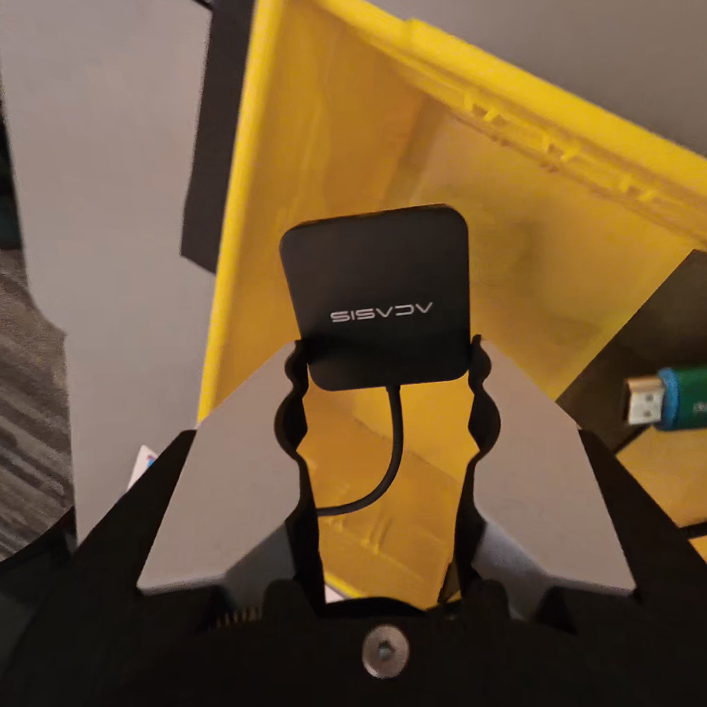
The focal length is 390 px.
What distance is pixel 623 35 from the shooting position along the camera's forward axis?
14.2cm

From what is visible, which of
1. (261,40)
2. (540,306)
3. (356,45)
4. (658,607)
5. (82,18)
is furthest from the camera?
(82,18)

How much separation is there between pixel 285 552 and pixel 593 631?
5.0cm

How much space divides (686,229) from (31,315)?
2.018 m

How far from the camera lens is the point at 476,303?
20.2cm

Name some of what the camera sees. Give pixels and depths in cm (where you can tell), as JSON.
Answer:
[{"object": "yellow bin", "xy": [576, 160]}, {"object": "black square switch", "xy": [377, 295], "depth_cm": 13.4}]

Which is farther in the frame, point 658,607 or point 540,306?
point 540,306

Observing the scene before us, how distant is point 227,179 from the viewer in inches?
9.32

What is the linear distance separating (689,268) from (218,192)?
0.239 meters

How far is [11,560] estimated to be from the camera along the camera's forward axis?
0.869 metres

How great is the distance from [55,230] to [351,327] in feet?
0.953

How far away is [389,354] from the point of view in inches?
5.56

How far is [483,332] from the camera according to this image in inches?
8.15

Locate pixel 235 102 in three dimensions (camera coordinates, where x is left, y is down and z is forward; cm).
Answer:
(5.9, -12.7, 21.6)

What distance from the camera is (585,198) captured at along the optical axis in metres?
0.163

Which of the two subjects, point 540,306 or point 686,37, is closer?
point 686,37

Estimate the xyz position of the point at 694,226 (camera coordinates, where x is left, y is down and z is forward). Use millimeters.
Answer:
(-103, -38, 111)

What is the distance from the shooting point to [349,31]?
0.115m
